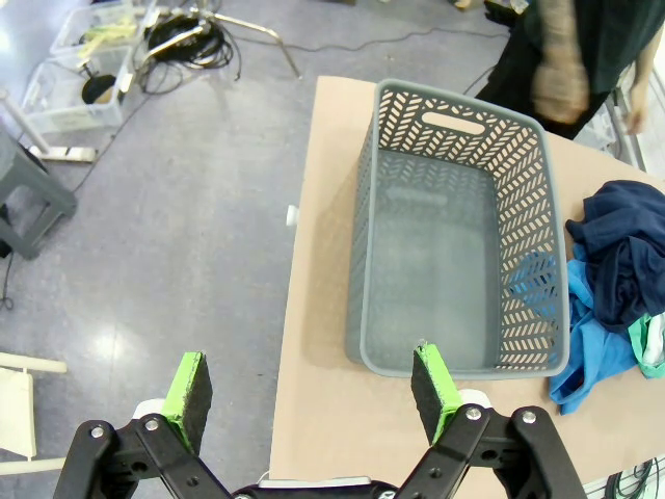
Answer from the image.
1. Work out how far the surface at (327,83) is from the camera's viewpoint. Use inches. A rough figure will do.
I'd estimate 21 inches.
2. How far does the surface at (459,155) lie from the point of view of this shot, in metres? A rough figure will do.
It's about 0.49 metres away.
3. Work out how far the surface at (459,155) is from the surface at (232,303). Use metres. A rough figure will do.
Straight line: 0.97 metres.
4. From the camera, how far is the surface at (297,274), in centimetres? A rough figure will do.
Maybe 43 centimetres.
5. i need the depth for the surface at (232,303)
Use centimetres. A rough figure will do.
Roughly 125 centimetres from the viewpoint.
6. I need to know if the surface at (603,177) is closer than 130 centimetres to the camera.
Yep
